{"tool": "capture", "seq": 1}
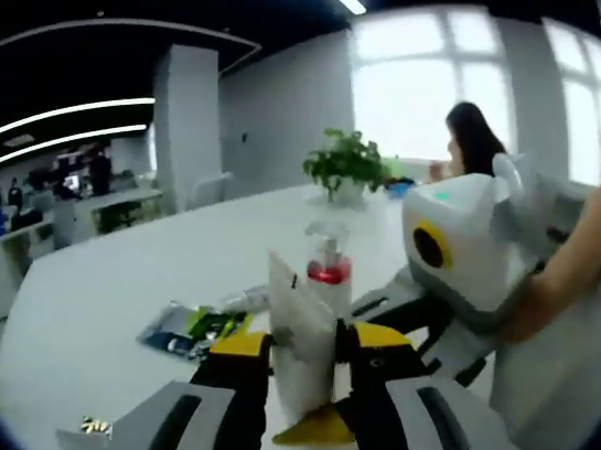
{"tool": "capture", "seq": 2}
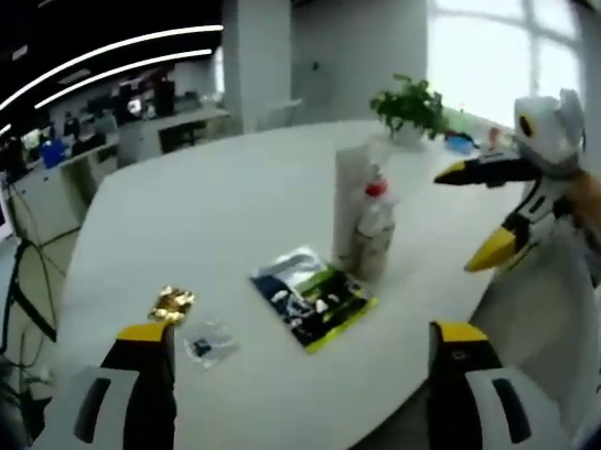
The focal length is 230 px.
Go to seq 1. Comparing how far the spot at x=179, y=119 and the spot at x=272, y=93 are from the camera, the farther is the spot at x=272, y=93.
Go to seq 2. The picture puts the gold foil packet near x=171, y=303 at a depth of 1.0 feet.
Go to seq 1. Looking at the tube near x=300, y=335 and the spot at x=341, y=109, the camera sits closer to the tube near x=300, y=335.
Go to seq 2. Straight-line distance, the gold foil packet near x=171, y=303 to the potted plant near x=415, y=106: 3.6 feet.
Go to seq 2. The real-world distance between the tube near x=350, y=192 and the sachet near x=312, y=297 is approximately 0.5 feet.
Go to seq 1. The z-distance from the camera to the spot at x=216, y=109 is 8.9 feet.
